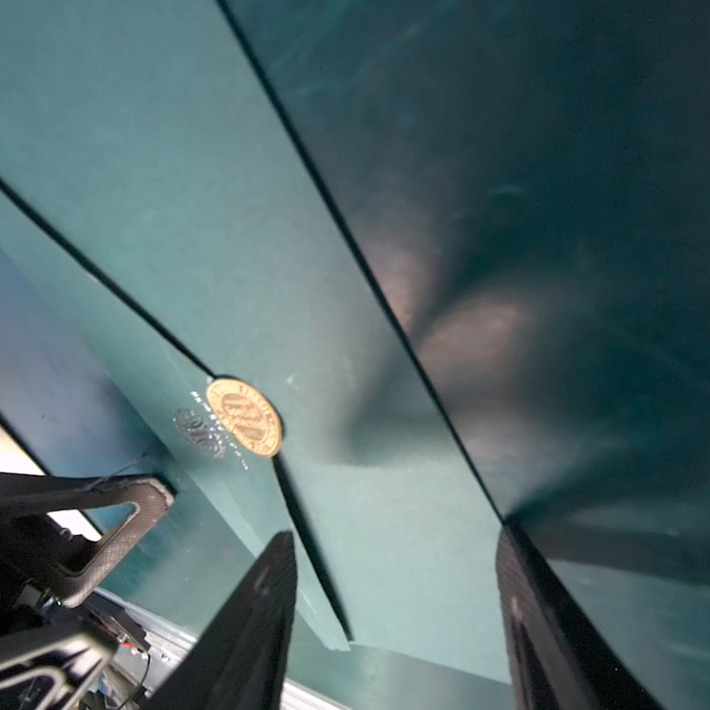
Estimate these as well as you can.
Operator: Horizontally speaking, is the gold seal seen at (245,412) right of the tool tip? Write 1 for yes and 0 for no.
Robot: 0
Operator: How far ahead of the fingertips, in the direction they point, is the gold seal seen at (245,412) in mm? Tell me briefly.
Robot: Looks like 28 mm.
